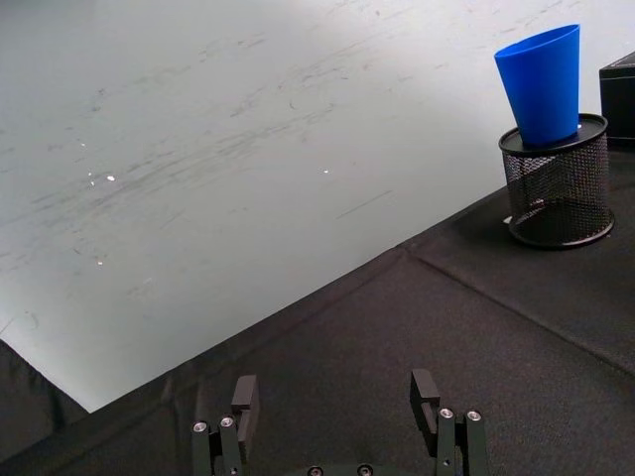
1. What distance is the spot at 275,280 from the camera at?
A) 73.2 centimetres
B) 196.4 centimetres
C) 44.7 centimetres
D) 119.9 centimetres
A)
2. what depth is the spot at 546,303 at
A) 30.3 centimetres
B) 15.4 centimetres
A)
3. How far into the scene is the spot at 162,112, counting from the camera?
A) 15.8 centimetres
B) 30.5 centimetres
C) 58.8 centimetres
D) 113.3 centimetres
C)
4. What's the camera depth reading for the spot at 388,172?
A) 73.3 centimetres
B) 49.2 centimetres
A)
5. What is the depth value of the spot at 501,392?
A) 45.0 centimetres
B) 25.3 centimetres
B)
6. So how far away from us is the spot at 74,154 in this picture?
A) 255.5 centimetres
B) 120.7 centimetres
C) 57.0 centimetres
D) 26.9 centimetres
C)
